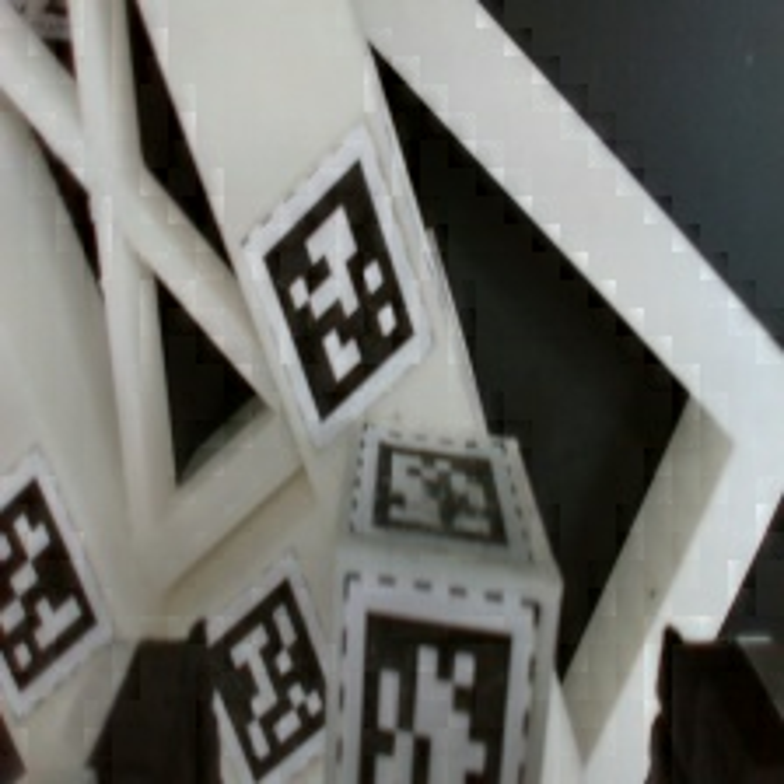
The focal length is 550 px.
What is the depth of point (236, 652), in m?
0.115
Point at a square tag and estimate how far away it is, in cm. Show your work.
Location: (334, 281)
Endpoints: (263, 313), (408, 262)
Apparent span = sqrt((408 - 263)^2 + (313 - 262)^2) = 154 px
Real span: about 2.8 cm
Distance = focal length * real span / apparent span = 550 * 2.8 / 154 = 10.0 cm
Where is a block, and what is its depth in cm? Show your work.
Location: (446, 593)
Endpoints: (339, 604), (555, 616)
Apparent span = sqrt((555 - 339)^2 + (616 - 604)^2) = 216 px
Real span: about 3.0 cm
Distance = focal length * real span / apparent span = 550 * 3.0 / 216 = 7.6 cm
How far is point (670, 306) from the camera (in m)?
0.169
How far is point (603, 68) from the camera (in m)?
0.184
